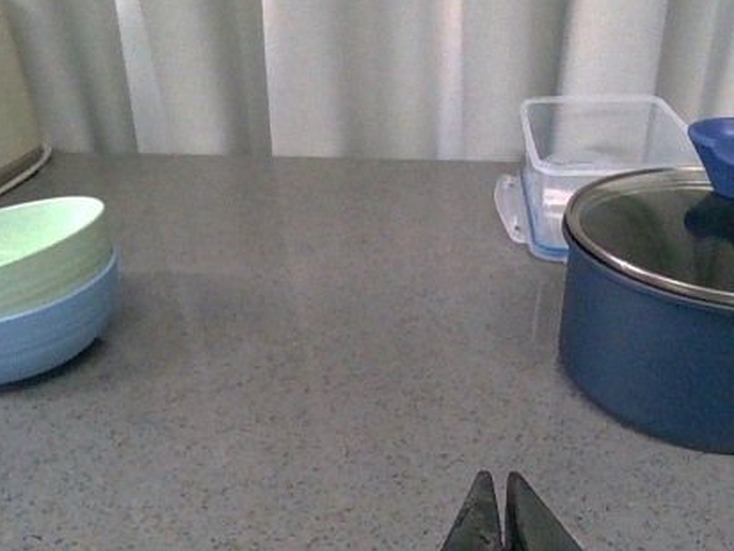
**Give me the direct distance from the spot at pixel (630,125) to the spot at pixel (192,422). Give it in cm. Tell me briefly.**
Straight line: 51.5 cm.

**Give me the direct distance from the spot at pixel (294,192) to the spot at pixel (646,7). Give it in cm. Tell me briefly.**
Straight line: 36.8 cm.

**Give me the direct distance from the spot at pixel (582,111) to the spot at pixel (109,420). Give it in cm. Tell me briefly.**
Straight line: 52.9 cm.

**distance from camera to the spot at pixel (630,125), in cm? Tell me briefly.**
68.1 cm, roughly.

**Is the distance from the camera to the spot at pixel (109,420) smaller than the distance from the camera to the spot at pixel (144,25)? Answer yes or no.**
Yes.

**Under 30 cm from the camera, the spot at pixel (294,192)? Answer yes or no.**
No.

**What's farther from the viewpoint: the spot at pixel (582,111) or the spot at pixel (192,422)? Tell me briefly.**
The spot at pixel (582,111), I'd say.

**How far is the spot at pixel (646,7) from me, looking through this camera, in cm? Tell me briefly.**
Around 65.3 cm.

